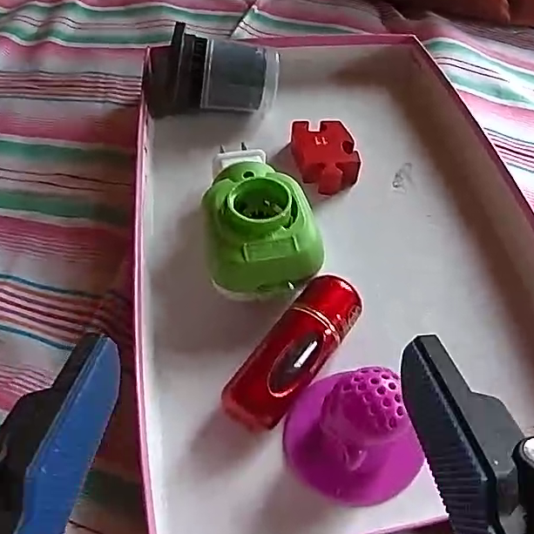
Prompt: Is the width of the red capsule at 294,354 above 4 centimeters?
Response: No.

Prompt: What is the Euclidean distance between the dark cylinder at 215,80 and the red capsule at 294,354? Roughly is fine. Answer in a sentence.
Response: The segment joining the dark cylinder at 215,80 and the red capsule at 294,354 has a length of 0.17 meters.

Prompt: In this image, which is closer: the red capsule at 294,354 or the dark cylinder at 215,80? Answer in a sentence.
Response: Between the red capsule at 294,354 and the dark cylinder at 215,80, the one closer to the camera is the red capsule.

